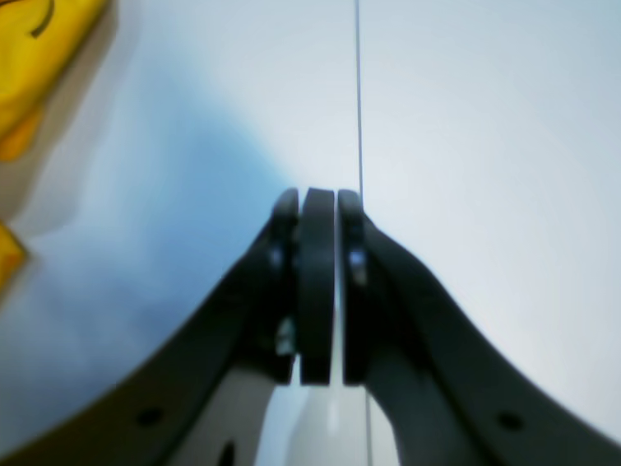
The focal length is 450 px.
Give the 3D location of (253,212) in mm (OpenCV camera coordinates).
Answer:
(-29, -10, 235)

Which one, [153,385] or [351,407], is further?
[351,407]

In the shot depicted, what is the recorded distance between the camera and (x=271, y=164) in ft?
0.779

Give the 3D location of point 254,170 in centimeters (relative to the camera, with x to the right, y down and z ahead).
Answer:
(-2.9, -3.2, 23.8)

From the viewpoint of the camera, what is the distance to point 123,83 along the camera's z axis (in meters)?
0.254

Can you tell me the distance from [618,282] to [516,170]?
7.3cm

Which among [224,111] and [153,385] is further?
[224,111]

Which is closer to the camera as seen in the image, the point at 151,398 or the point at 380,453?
the point at 151,398

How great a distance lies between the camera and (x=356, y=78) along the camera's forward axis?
23.9 cm

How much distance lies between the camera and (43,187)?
0.252 metres

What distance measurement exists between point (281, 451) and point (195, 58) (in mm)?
210

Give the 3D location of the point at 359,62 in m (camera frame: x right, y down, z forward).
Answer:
(0.026, -0.089, 0.241)

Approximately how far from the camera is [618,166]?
0.721 feet

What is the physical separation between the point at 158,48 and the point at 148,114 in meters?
0.038

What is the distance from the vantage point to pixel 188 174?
24.2 cm

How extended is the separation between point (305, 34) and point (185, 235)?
0.406 ft

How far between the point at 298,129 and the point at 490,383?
0.195 m

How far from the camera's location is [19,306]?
24.5 centimetres

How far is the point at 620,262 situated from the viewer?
8.35 inches

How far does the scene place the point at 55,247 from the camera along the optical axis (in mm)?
246

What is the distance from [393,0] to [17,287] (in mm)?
253
